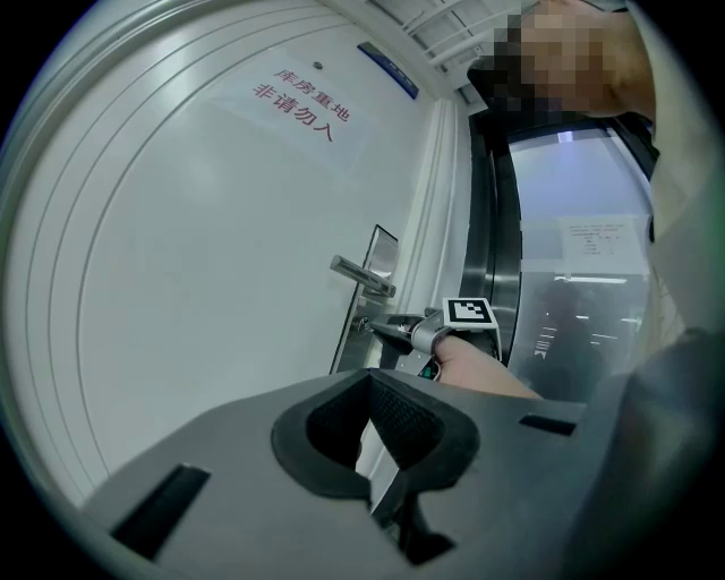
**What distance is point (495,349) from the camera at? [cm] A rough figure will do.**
18 cm.

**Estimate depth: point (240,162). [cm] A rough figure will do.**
18 cm.

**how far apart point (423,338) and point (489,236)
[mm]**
548 mm.

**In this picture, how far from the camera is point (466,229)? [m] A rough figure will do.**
0.56 m.

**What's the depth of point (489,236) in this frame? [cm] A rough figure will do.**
51 cm.

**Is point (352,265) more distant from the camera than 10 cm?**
Yes.

